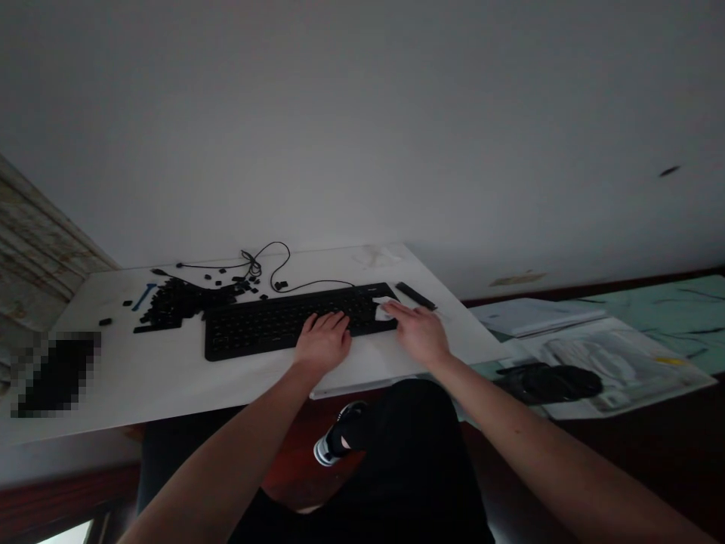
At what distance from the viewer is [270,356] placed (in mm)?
412

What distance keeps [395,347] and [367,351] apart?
5.3cm

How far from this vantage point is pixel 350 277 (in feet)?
1.971

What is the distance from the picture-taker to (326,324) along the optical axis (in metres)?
0.449

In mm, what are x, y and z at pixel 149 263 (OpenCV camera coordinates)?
(-556, -32, 501)

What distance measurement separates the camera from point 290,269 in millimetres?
597

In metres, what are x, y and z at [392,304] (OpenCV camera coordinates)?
(0.054, 0.087, 0.499)

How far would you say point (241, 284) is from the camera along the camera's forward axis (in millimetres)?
523

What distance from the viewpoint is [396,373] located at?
437 millimetres

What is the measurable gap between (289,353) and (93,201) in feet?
2.480

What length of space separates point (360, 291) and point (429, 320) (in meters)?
0.170

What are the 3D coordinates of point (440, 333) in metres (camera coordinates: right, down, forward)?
(0.123, 0.138, 0.445)

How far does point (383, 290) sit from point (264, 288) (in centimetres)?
28.0

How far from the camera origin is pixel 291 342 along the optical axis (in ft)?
1.427

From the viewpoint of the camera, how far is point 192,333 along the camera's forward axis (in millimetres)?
404

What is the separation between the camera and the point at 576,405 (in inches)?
26.56
